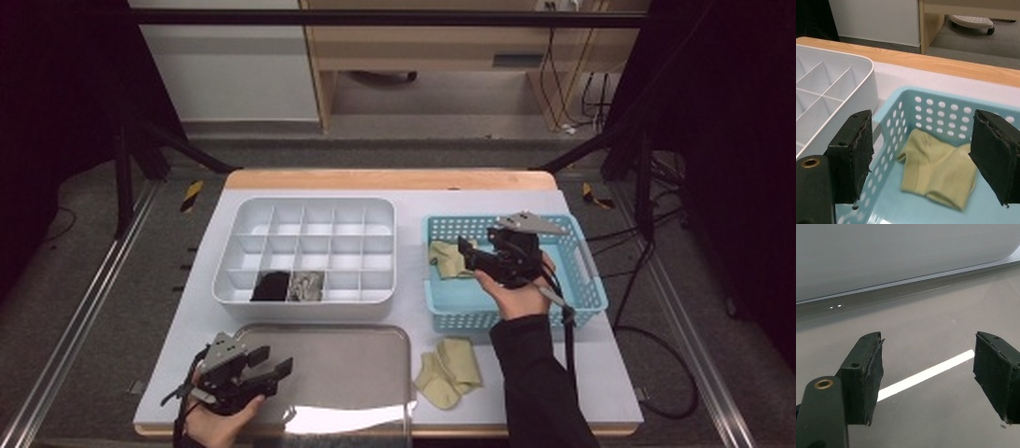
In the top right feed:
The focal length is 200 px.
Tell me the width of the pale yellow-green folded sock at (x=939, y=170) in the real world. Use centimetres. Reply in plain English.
Approximately 10 cm.
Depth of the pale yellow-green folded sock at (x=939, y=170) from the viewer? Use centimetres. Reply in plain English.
The camera is 24 cm from the pale yellow-green folded sock at (x=939, y=170).
